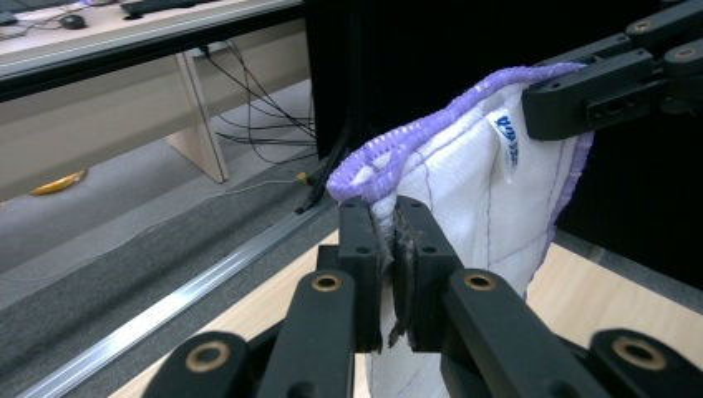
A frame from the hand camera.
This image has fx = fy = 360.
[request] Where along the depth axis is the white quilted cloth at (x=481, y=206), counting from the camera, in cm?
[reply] About 14.8 cm
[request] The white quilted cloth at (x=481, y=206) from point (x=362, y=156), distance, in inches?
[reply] About 2.4 in
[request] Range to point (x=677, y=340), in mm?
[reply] About 403 mm
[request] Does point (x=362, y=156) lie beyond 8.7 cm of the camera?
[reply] Yes
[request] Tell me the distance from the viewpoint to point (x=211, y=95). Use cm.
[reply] About 148.3 cm
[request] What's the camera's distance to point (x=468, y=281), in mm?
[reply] About 70 mm
